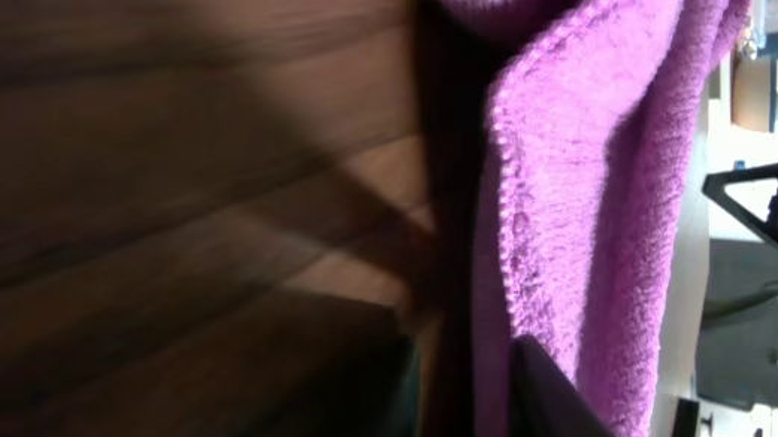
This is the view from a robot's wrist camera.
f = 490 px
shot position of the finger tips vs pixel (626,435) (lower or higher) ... higher
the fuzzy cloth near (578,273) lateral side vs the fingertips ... right
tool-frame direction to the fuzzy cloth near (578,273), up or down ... down
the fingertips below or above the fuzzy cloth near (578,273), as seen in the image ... below
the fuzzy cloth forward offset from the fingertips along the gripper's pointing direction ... 7.7 cm
